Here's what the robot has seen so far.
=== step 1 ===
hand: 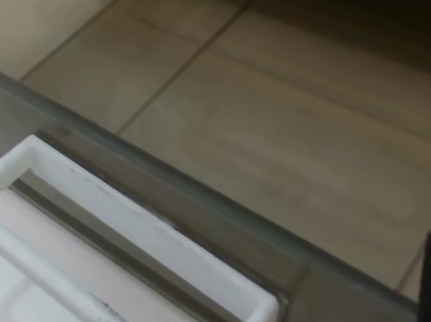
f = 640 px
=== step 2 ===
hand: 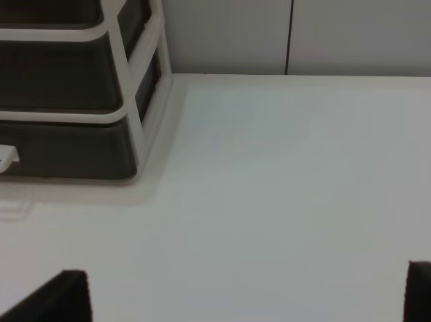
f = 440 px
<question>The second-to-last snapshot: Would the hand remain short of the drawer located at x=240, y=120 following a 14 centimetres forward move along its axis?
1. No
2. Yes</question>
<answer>2</answer>
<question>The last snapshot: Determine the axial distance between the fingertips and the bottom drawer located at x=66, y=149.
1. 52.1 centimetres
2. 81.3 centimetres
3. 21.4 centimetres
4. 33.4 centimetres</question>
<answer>4</answer>
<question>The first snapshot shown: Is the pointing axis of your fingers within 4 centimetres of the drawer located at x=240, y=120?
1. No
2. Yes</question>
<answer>1</answer>
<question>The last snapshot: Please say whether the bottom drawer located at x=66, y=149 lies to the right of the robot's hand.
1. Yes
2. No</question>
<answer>2</answer>
